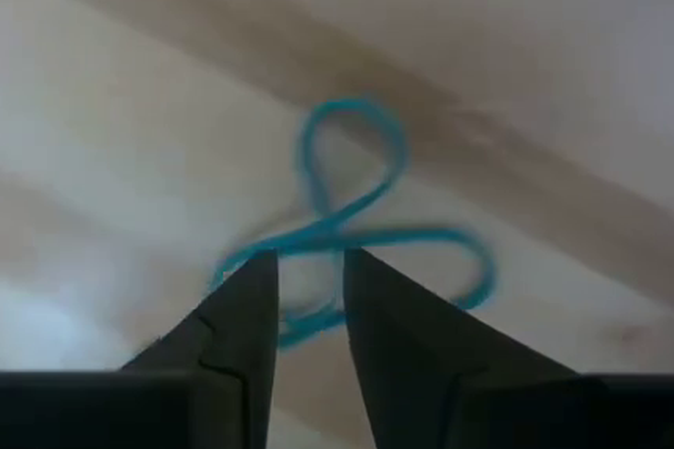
Input: whats the distance to the teal figure-eight at pixel (384, 239) from the gripper fingers
a) 2.7cm b) 1.6cm c) 4.7cm
Output: a
